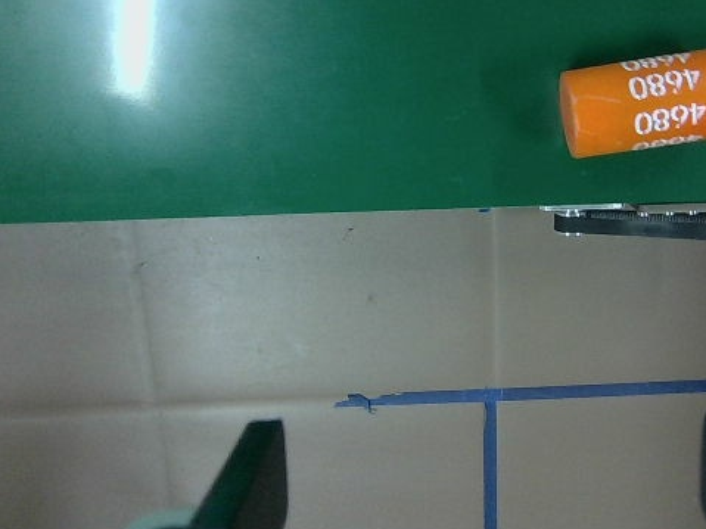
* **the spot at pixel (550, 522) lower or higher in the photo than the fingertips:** lower
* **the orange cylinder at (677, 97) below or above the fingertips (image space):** above
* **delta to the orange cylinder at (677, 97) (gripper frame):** 0.111 metres to the right, 0.086 metres up, 0.202 metres forward
